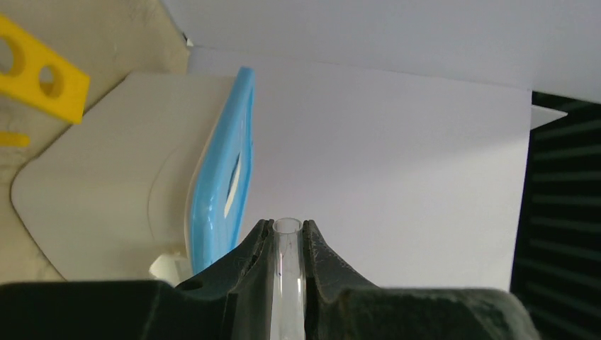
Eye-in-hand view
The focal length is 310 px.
Work out how far the point at <438, 273> is from the camera's viewpoint. Answer in m. Roughly is fine.
0.79 m
Of the point at <496, 212> and the point at <182, 54>, is the latter farther from the camera?
No
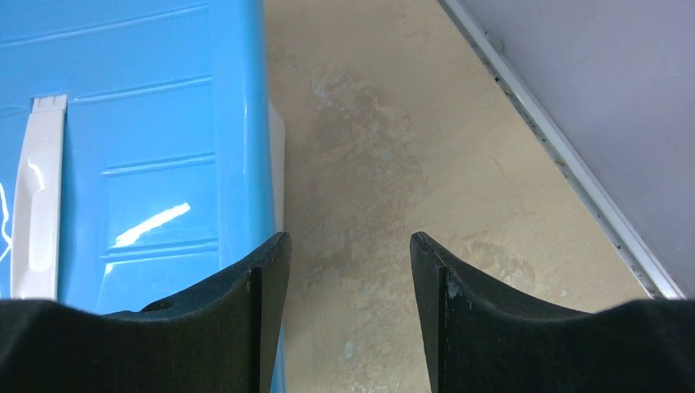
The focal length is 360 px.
Work out how far the point at <283, 224> is from the camera's viewpoint. Answer in m. Roughly is fine.
0.35 m
Of the point at <232, 37> and the point at <391, 361>, is the latter farther from the camera?
Yes
